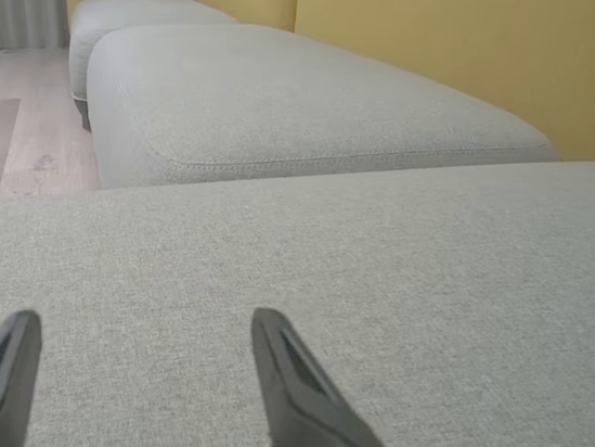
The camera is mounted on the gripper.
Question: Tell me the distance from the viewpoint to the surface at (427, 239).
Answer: Roughly 366 millimeters.

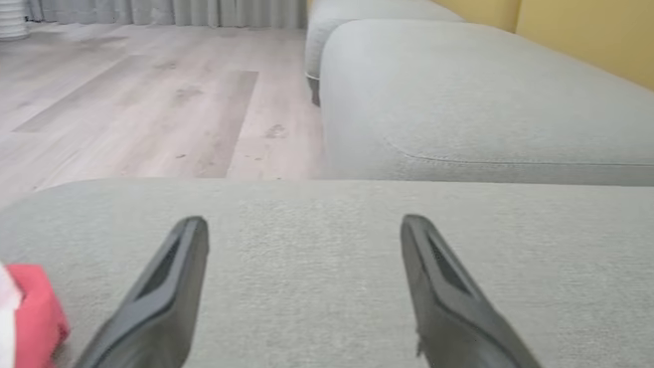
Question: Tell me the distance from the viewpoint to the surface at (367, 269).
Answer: Roughly 302 millimeters.

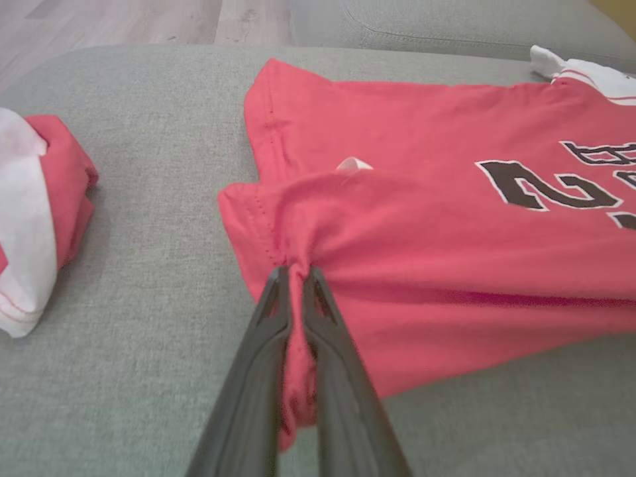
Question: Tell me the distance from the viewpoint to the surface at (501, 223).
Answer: Roughly 150 millimeters.

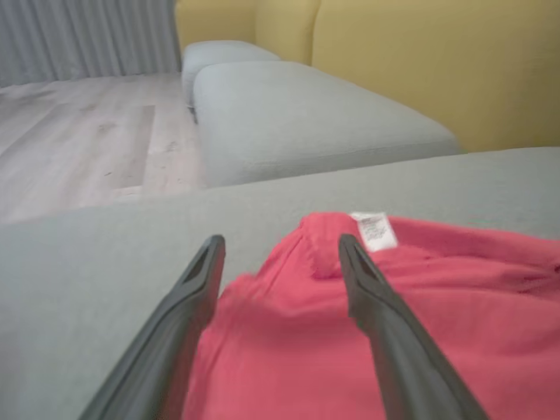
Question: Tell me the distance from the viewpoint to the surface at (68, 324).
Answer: Roughly 208 millimeters.

